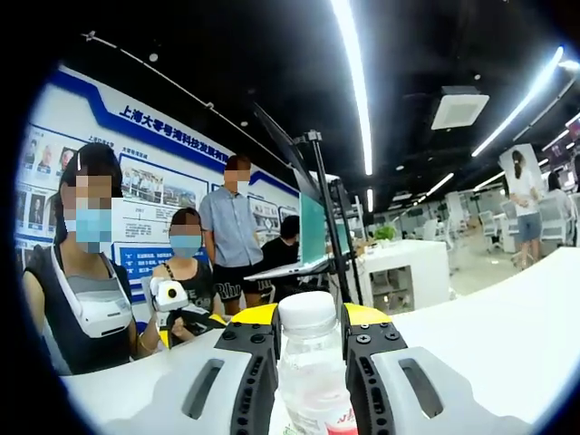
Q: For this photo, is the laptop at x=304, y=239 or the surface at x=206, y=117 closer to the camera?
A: The laptop at x=304, y=239 is closer.
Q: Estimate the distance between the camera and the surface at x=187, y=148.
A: Its depth is about 171 centimeters.
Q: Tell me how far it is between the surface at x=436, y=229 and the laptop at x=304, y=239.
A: Around 221 centimeters.
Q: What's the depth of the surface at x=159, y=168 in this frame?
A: Depth: 135 centimeters.
